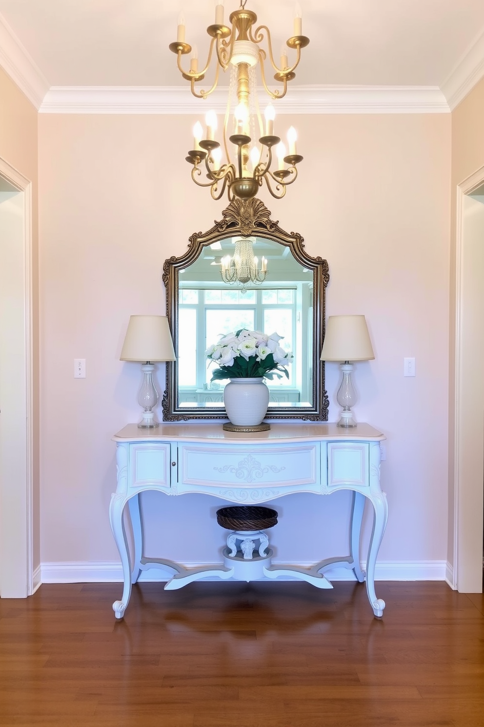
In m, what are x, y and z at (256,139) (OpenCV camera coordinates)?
(0.08, -1.24, 2.85)

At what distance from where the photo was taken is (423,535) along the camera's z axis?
2.92 m

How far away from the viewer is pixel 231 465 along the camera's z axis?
95.8 inches

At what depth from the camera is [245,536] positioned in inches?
104

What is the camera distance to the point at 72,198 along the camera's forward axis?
2869 millimetres

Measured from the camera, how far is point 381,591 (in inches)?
109

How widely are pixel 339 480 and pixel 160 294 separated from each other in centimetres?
139

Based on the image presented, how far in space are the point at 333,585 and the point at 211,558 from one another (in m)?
0.70

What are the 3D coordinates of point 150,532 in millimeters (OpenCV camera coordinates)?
(-520, 958, 2912)

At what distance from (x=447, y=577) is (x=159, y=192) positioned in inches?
106

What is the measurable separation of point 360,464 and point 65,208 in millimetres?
2105

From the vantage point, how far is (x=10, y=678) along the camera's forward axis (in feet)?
6.65

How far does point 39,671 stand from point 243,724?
34.6 inches

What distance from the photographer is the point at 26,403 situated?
2715mm

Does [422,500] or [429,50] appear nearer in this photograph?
[429,50]

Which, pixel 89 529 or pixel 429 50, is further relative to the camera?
pixel 89 529

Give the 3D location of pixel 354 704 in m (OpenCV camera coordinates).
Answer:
(0.41, 1.25, 1.87)

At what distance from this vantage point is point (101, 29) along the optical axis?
89.9 inches

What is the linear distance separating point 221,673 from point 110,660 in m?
0.48

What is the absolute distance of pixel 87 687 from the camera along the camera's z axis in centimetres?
197
